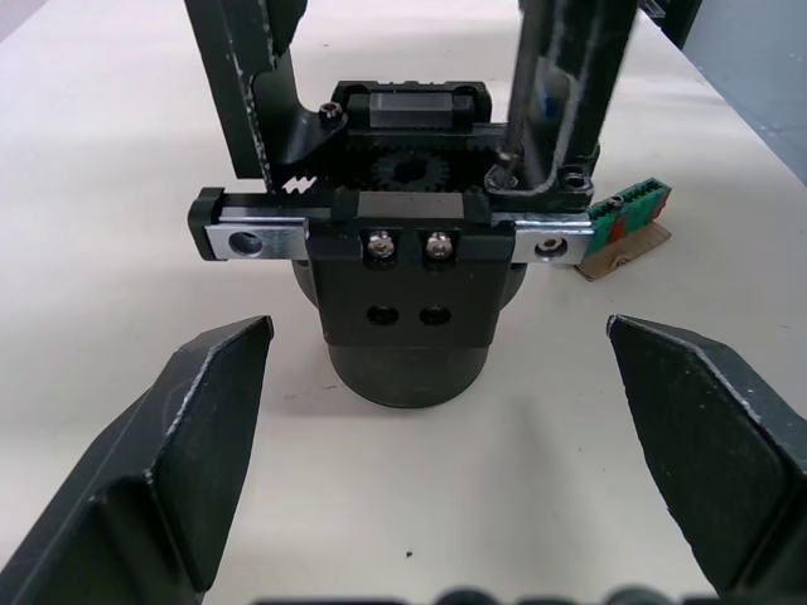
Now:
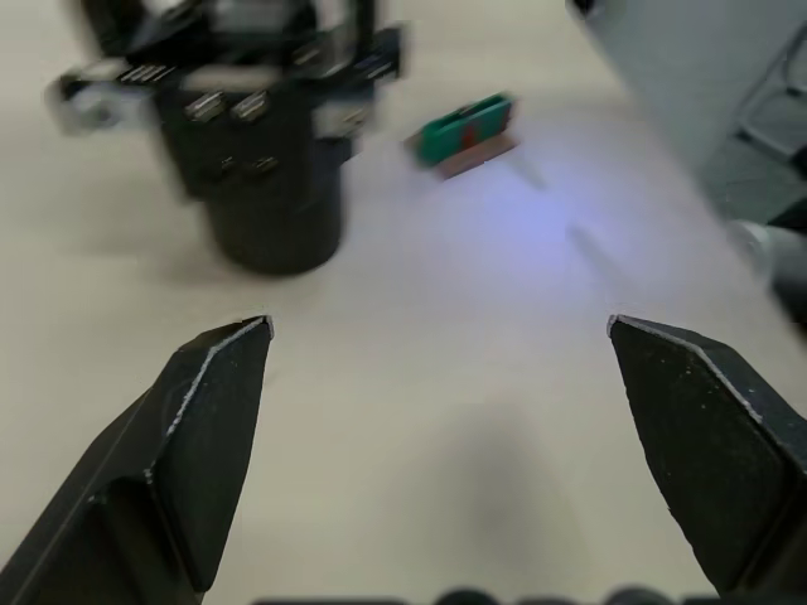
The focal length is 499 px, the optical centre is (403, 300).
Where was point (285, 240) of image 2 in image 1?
[431, 374]
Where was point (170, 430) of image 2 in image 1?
on the gripper
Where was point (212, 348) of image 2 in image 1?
on the gripper
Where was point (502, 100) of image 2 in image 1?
[657, 187]
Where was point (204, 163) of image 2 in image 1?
[365, 308]
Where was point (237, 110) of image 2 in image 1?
[419, 251]
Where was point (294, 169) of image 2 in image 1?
[474, 316]
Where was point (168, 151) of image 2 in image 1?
[323, 295]
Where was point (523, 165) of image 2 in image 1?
[682, 265]
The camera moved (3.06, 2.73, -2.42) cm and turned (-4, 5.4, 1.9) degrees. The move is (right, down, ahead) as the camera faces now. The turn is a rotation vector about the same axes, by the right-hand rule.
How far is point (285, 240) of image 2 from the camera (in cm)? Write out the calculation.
In image 1: (431, 374)
Lens distortion: small
Corrected for the turn = (431, 374) rotated by (4, -5.4, -1.9) degrees = (386, 338)
Disparity in x = 386 - 285 = 101 px
Pixels from centre = 386 - 403 = -17 px
Depth = (focal length · move right - pixels from centre · move ahead) / disparity = (499 · 3.06 - (-17) · (-2.42)) / 101 = (1526.94 - 41.14) / 101 = 1485.8 / 101 = 14.7 cm
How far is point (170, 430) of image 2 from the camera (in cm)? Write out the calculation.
In image 1: it moves with the camera, so can't triangulate
Depth by eye ≈ 6.2 cm
